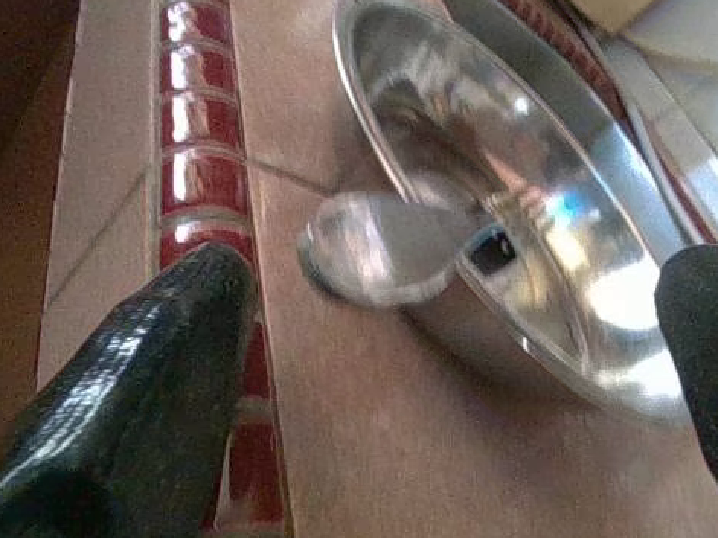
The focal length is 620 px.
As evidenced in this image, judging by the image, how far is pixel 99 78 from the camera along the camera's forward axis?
0.688 ft

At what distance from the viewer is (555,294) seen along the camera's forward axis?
0.22 meters

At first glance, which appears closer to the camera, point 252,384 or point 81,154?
point 252,384

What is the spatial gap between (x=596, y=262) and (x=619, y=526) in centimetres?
9.7

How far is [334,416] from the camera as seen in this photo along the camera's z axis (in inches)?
4.94

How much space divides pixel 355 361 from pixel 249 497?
0.04 meters

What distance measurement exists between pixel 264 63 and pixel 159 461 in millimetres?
142

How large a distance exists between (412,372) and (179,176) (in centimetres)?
7.1

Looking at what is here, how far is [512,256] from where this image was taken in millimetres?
219

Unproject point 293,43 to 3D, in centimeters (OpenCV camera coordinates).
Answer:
(-2.1, -7.5, 20.3)

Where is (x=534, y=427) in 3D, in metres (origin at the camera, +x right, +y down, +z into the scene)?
(0.050, 0.045, 0.171)

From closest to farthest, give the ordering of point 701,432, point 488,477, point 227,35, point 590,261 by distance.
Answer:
1. point 701,432
2. point 488,477
3. point 227,35
4. point 590,261

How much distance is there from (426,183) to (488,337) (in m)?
0.08

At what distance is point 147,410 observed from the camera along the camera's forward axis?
64mm

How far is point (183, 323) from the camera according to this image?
2.90 inches

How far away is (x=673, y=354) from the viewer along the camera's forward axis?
94 millimetres

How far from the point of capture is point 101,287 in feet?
0.49

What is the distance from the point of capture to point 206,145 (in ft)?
0.49

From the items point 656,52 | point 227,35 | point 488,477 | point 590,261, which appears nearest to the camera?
point 488,477

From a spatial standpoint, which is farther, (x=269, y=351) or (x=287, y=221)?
(x=287, y=221)

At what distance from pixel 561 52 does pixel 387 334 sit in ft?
1.83

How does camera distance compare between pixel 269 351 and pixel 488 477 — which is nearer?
pixel 269 351

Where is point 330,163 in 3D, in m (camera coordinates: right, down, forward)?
(-0.008, -0.030, 0.176)
